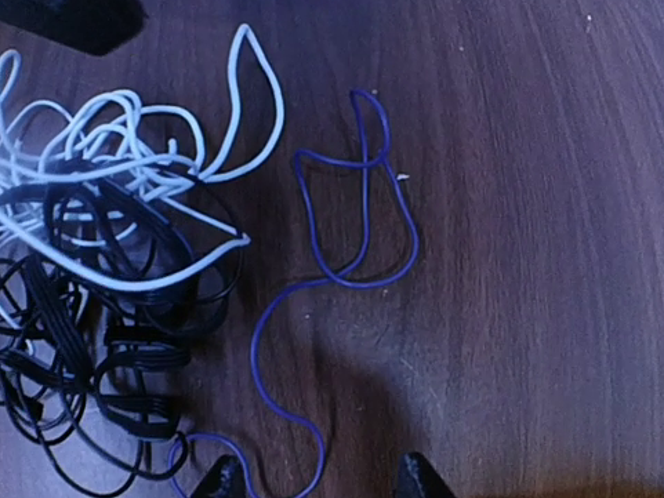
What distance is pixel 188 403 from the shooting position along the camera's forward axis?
156mm

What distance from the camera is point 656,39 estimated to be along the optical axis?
213mm

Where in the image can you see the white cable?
(278,106)

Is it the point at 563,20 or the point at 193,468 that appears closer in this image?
the point at 193,468

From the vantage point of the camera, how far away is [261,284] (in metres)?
0.17

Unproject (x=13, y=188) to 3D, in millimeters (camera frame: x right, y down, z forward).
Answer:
(-114, -21, 140)

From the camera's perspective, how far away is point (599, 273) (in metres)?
0.18

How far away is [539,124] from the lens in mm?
191

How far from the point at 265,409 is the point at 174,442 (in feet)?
0.12

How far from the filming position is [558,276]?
0.18 m

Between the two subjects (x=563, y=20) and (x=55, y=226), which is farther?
(x=563, y=20)

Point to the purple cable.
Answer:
[253, 349]

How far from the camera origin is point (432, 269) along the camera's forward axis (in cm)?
17.4

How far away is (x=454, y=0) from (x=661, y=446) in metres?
0.23

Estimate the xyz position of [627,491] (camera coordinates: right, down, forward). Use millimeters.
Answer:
(134, 111, 164)

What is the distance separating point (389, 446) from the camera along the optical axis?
0.526 feet

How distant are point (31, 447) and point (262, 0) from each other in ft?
0.70

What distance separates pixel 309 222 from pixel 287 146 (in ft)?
0.10

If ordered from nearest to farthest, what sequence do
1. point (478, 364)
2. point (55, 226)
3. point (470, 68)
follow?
point (55, 226)
point (478, 364)
point (470, 68)
